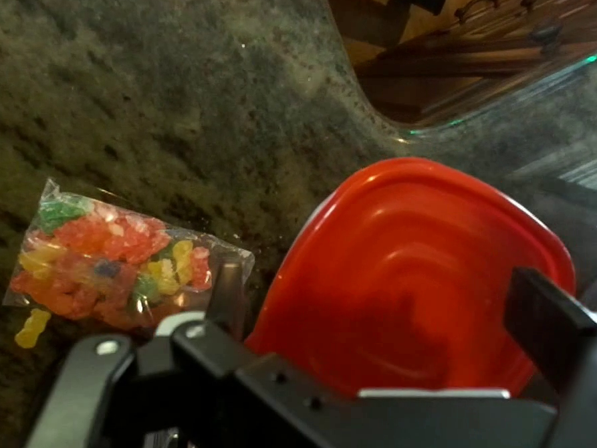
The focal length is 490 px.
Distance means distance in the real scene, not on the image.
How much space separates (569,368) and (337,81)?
0.225 m

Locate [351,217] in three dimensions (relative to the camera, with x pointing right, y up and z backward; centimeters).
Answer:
(2.5, 0.3, -23.2)

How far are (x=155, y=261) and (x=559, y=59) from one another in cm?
33.7

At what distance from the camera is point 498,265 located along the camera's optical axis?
25.9 centimetres

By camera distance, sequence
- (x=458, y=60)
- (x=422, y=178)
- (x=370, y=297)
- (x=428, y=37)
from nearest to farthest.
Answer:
(x=422, y=178) < (x=370, y=297) < (x=458, y=60) < (x=428, y=37)

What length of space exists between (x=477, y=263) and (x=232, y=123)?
164mm

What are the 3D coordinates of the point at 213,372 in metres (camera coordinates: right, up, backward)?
(-0.017, -0.030, -0.097)

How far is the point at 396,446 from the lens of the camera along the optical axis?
7.3 centimetres

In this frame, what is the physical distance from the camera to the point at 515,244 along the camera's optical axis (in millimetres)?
255

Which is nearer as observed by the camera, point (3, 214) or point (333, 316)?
point (333, 316)

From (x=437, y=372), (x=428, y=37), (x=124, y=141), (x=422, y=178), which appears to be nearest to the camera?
(x=422, y=178)

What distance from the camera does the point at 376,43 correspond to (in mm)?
1173

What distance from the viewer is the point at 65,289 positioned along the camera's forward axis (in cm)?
29.6

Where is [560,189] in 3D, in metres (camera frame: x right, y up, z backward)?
(0.186, 0.024, -0.358)

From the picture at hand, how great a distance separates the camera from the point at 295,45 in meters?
0.298

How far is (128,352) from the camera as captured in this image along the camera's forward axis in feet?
0.342

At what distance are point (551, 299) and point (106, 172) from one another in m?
0.253

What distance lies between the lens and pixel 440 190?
0.237 m

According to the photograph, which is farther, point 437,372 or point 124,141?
point 124,141

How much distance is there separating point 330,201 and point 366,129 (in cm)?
11.0

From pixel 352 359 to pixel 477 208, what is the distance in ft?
0.330

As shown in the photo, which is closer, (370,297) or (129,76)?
(370,297)

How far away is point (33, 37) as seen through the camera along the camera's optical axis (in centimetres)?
27.1
